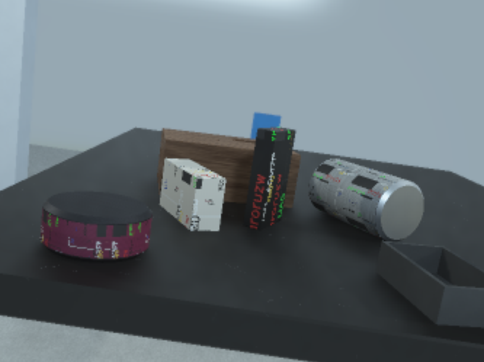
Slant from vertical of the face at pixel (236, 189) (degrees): 0
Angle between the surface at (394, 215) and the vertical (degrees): 0
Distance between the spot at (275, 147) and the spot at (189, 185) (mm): 92
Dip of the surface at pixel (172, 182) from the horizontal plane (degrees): 90
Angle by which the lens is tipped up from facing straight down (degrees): 79
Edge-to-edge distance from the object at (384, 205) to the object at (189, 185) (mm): 148
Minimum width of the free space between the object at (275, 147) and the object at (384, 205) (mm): 58
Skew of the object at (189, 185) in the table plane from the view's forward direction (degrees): 28
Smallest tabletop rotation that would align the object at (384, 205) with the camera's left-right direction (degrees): 61
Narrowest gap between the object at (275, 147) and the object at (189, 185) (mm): 36
